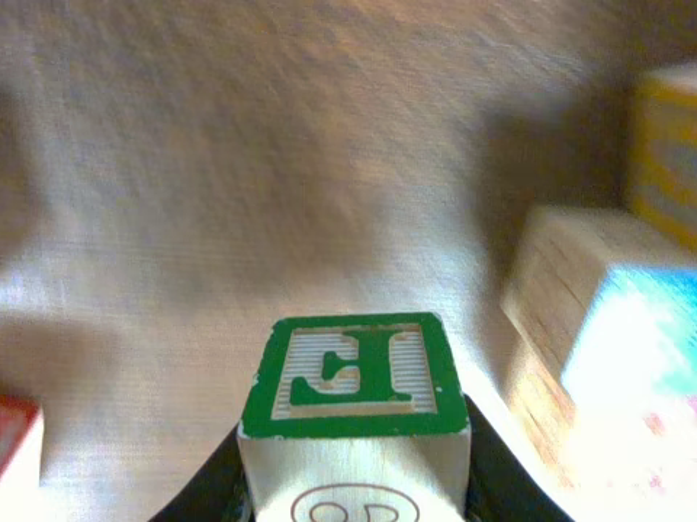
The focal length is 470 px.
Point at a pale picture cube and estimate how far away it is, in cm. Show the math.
Position in the image: (641, 319)
Edge pixels: (574, 401), (663, 238)
Span in pixels = √((663 - 574)² + (401 - 238)²) = 186 px
True span ≈ 3.7 cm
Depth = focal length × true span / span in pixels = 470 × 3.7 / 186 = 9.3 cm
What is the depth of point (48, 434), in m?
0.123
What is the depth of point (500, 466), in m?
0.066
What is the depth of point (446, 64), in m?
0.091
